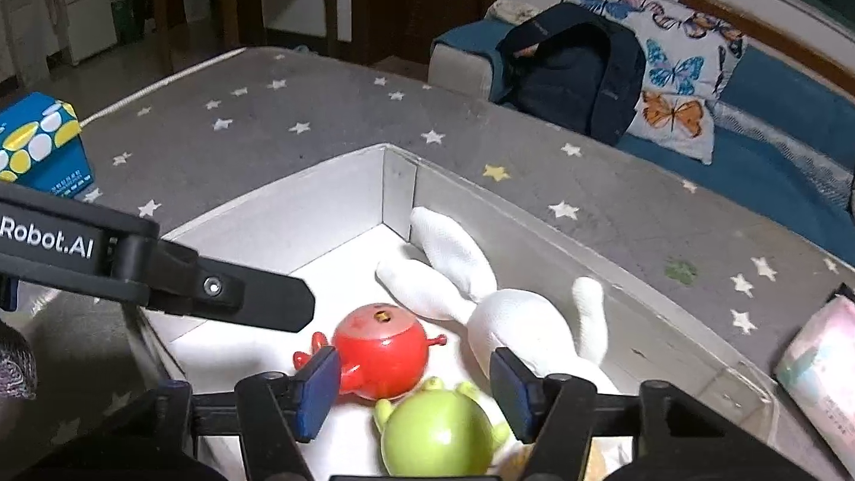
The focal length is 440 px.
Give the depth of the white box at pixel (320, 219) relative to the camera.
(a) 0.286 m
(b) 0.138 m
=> (a) 0.286 m
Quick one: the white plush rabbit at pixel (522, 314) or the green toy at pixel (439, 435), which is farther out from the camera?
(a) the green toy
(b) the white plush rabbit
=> (b) the white plush rabbit
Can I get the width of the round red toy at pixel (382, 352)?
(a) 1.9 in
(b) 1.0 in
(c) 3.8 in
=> (a) 1.9 in
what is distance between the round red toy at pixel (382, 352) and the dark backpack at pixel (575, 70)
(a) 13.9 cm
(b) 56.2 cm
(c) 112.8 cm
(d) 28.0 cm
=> (c) 112.8 cm
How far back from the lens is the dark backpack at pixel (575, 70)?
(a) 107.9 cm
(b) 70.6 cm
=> (a) 107.9 cm
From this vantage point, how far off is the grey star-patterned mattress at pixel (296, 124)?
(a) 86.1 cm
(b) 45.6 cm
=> (b) 45.6 cm
